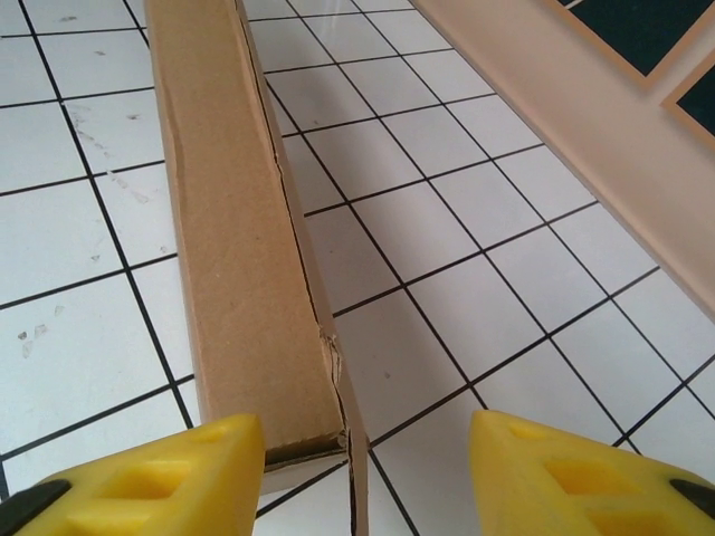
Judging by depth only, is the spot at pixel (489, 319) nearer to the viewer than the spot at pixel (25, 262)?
nope
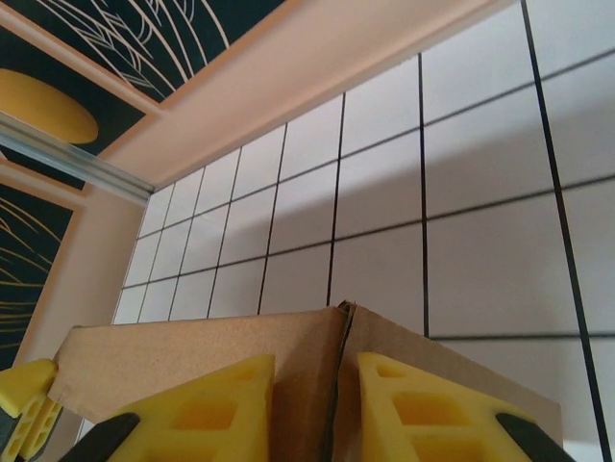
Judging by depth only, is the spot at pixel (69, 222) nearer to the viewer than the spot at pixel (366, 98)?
nope
